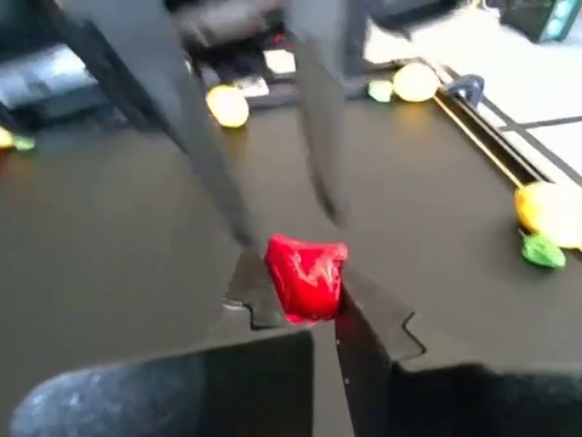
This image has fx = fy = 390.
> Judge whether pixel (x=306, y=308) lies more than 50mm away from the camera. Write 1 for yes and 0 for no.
1
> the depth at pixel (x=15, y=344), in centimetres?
34.4
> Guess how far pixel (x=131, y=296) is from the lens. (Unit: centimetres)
38.1
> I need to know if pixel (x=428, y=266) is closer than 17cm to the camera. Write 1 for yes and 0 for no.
0
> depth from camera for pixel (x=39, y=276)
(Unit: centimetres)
39.6
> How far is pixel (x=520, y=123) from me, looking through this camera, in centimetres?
216.8
